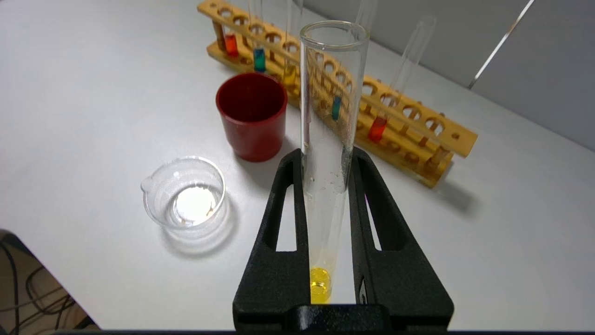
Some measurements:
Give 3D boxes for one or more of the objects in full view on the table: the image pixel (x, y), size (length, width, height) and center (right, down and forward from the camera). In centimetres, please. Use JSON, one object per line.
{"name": "red cup", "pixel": [251, 106], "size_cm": [8.1, 8.0, 8.9], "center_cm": [-5.6, -5.7, 38.5]}

